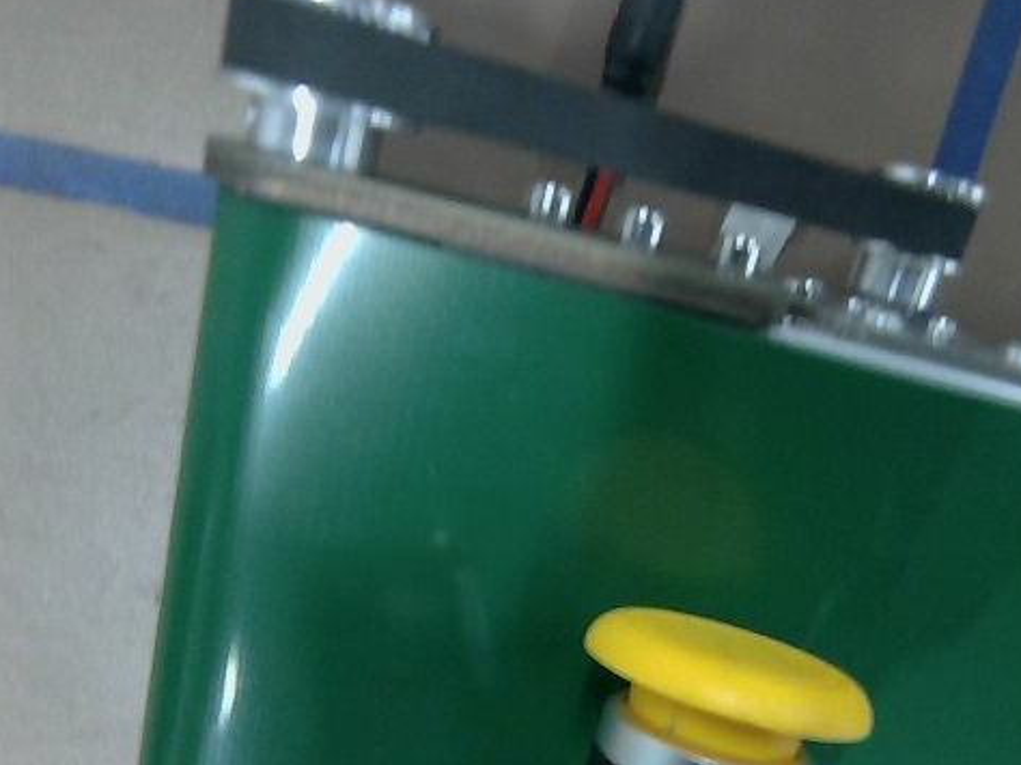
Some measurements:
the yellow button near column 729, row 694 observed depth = 127 millimeters
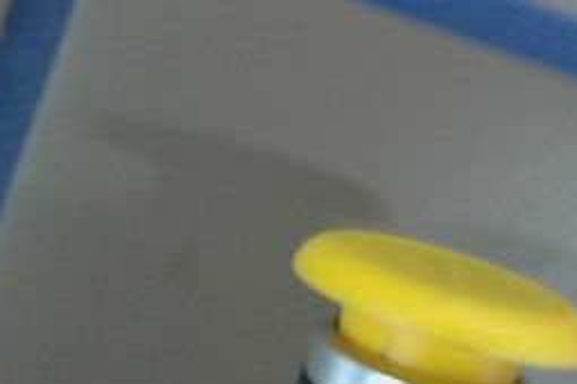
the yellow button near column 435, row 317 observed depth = 128 millimeters
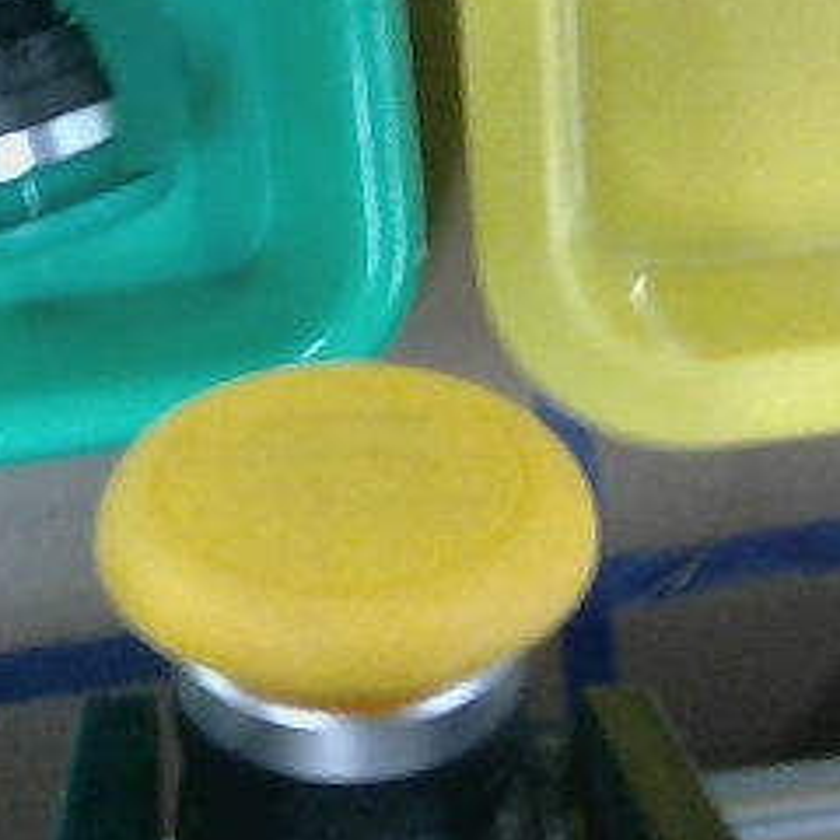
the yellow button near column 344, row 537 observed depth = 132 millimeters
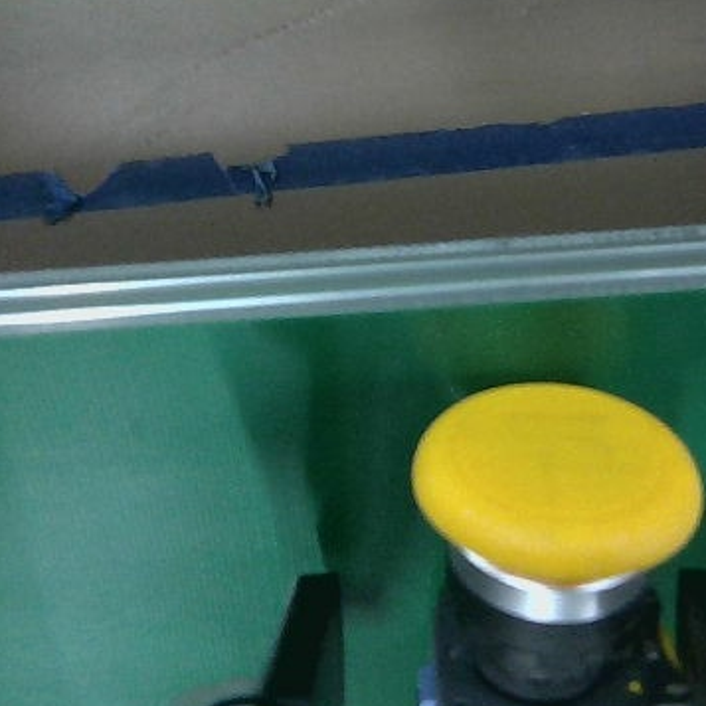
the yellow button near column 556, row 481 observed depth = 127 millimeters
